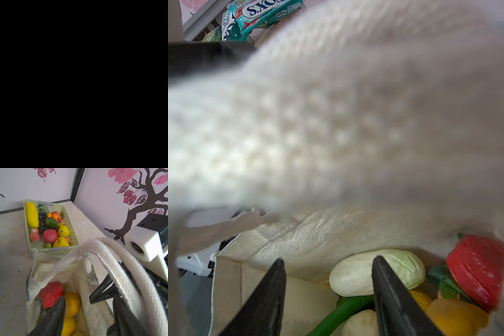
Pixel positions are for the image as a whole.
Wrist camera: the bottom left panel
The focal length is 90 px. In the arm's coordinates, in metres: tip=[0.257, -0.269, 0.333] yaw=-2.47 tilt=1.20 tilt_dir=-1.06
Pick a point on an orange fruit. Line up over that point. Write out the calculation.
Orange fruit: at (72, 303)
Spot straight below the gripper: (50, 324)
Offset right in the image ≈ 0.040 m
Offset up in the image ≈ 0.040 m
Image right, in the arm's axes = (cos(yaw), sin(yaw)) = (cos(-2.47), sin(-2.47)) = (-0.783, -0.622)
Image up, in the arm's axes = (-sin(yaw), cos(yaw)) = (0.622, -0.783)
Move = offset right × image right + offset up × image up = 0.040 × (-0.783, -0.622) + 0.040 × (0.622, -0.783) = (-0.006, -0.056) m
Goal = tip + move = (0.257, -0.269) + (-0.006, -0.056) = (0.251, -0.325) m
Length of the move = √((-0.006)² + (-0.056)²) = 0.056 m
Already lined up (within 0.02 m)? 0.056 ≥ 0.02, so no
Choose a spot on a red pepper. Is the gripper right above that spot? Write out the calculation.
Red pepper: at (51, 293)
Spot straight below the gripper: (50, 324)
Offset right in the image ≈ -0.023 m
Offset up in the image ≈ 0.066 m
Image right, in the arm's axes = (cos(yaw), sin(yaw)) = (cos(-2.47), sin(-2.47)) = (-0.783, -0.622)
Image up, in the arm's axes = (-sin(yaw), cos(yaw)) = (0.622, -0.783)
Move = offset right × image right + offset up × image up = -0.023 × (-0.783, -0.622) + 0.066 × (0.622, -0.783) = (0.059, -0.037) m
Goal = tip + move = (0.257, -0.269) + (0.059, -0.037) = (0.316, -0.306) m
Length of the move = √(0.059² + (-0.037)²) = 0.070 m
Lined up (within 0.02 m)? 0.070 ≥ 0.02, so no
